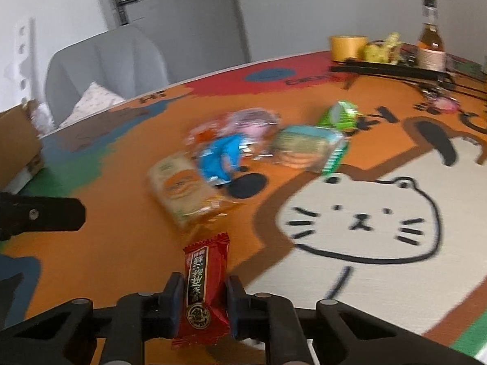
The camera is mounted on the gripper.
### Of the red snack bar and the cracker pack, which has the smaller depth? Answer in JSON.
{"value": "red snack bar"}

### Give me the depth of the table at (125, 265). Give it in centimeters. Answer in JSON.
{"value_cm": 20.8}

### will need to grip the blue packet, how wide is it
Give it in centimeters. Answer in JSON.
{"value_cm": 3.5}

